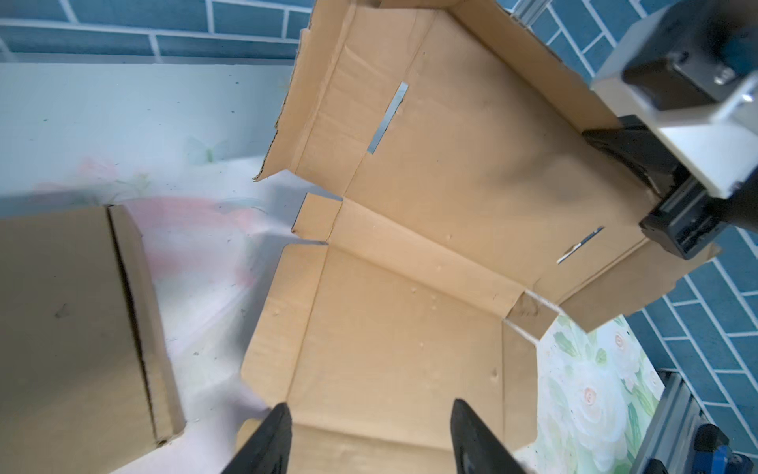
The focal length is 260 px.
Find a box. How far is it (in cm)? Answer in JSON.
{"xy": [404, 321], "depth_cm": 30.3}
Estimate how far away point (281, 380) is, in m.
0.234
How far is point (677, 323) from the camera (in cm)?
51.2
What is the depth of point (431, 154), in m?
0.242
